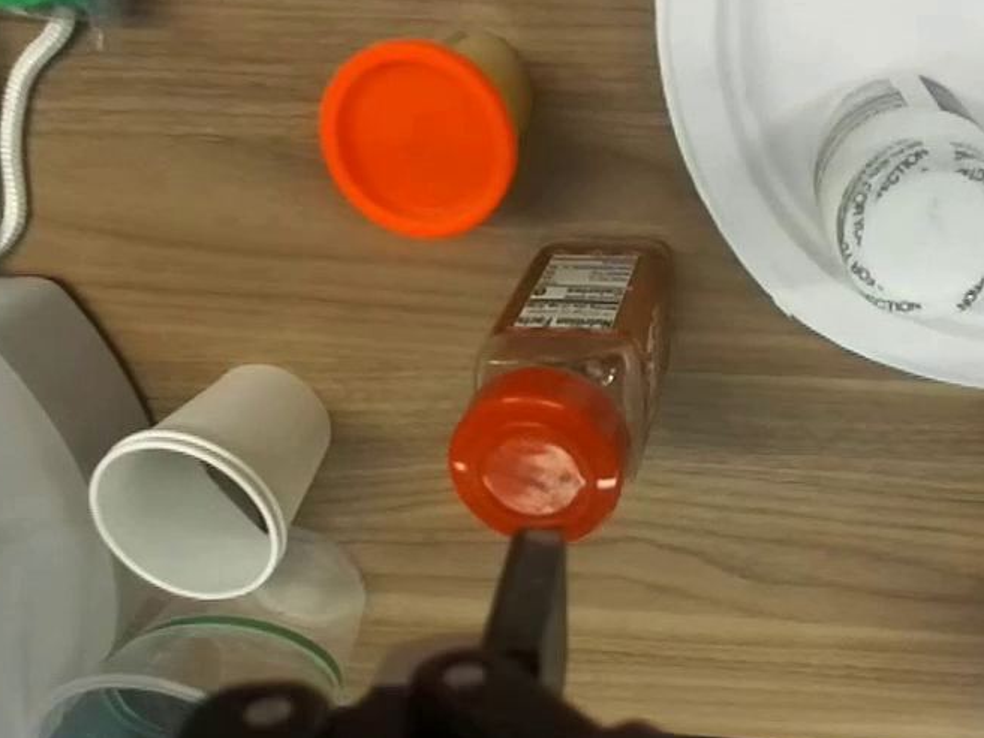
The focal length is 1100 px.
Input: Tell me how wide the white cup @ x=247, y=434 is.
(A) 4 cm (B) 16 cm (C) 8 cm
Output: C
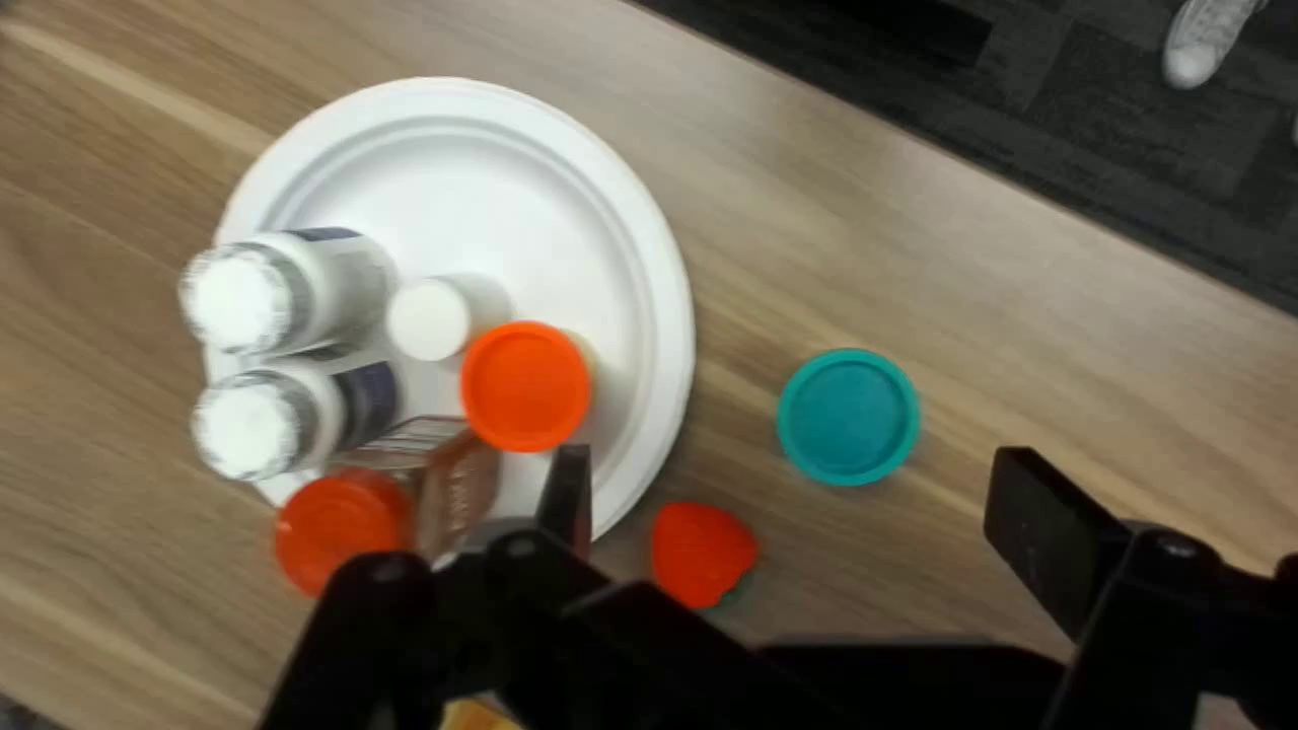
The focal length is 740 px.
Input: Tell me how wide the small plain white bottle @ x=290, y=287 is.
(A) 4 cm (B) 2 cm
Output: A
